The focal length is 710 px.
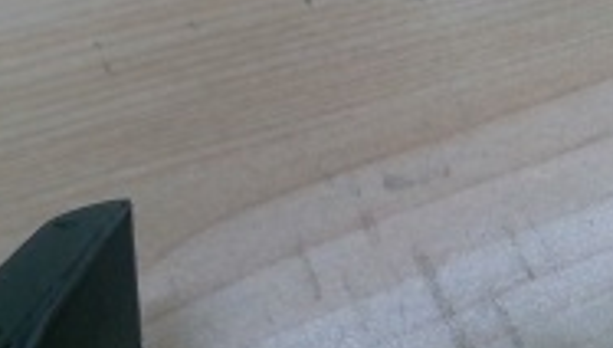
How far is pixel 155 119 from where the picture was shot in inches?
5.31

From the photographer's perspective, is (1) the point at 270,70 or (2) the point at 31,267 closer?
(2) the point at 31,267

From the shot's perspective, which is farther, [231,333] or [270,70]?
[270,70]

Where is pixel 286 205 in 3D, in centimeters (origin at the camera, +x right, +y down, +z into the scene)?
(-0.3, 0.6, 12.7)

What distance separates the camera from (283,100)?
0.137 metres

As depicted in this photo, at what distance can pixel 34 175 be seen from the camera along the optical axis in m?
0.129

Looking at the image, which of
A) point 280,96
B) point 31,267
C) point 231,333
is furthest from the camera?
point 280,96

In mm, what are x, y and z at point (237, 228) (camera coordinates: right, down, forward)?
(-12, 10, 125)

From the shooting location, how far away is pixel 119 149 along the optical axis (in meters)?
0.132

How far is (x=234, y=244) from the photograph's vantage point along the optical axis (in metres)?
0.123

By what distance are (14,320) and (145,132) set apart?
0.069 meters

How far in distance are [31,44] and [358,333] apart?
0.086 m

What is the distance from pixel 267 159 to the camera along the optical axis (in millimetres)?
131

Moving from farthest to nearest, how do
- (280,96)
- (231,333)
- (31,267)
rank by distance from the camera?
(280,96)
(231,333)
(31,267)

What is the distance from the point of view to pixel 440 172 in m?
0.130

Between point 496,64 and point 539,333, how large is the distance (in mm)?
54

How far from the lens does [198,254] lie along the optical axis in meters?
0.122

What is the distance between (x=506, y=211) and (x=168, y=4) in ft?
0.259

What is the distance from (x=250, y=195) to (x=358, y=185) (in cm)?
2.0

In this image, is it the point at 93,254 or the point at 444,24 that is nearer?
the point at 93,254

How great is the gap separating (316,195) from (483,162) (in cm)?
3.2

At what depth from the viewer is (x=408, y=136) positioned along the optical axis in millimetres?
134

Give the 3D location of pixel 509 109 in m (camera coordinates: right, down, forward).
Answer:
(0.039, -0.012, 0.137)
